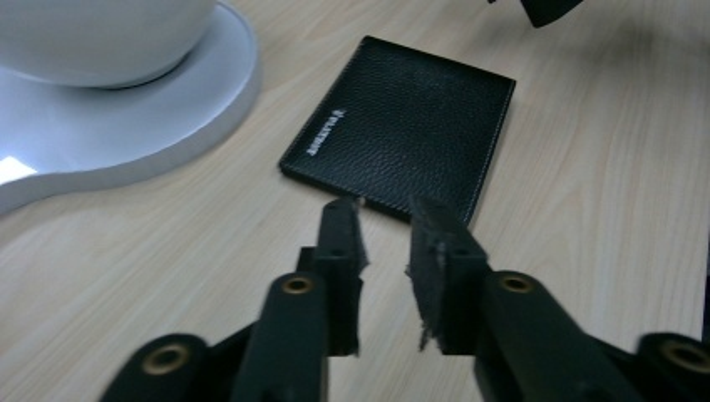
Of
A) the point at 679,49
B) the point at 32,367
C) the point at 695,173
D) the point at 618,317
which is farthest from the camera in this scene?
the point at 679,49

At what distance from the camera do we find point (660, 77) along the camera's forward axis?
0.834 feet

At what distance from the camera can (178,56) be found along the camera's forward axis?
0.196 m

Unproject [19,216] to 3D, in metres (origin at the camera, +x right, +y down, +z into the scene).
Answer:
(-0.159, 0.007, 0.170)

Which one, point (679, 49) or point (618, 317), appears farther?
point (679, 49)

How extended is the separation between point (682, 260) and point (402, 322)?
0.461 feet

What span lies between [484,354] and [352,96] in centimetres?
16.5

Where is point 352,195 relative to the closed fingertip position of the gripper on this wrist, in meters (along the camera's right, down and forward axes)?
(-0.011, -0.010, 0.062)

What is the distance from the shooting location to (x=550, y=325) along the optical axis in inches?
2.40

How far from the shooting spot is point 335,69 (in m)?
0.244

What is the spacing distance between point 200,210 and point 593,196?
204 millimetres

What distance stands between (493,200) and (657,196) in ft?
0.300

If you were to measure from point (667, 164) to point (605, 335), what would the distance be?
122 millimetres

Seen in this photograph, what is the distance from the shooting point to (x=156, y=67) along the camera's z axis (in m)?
0.189

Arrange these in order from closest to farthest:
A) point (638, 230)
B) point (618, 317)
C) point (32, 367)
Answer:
point (32, 367)
point (618, 317)
point (638, 230)

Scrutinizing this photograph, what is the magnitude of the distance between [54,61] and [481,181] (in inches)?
7.92

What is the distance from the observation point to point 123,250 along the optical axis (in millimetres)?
163

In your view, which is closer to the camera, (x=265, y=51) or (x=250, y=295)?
(x=250, y=295)

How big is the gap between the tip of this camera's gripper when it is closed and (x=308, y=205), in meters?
0.076

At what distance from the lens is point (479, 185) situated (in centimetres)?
18.1

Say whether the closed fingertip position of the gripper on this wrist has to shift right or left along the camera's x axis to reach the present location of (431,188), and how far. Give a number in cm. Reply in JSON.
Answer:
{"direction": "right", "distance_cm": 2.7}

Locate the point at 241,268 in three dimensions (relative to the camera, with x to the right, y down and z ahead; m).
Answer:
(-0.050, 0.030, 0.161)

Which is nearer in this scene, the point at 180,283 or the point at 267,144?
the point at 180,283

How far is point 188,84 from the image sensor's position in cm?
20.7

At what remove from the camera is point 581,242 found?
0.177 meters

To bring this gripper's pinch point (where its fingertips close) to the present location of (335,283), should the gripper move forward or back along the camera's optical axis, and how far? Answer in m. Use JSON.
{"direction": "back", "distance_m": 0.036}

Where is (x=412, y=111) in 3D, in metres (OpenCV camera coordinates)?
(0.032, -0.050, 0.202)
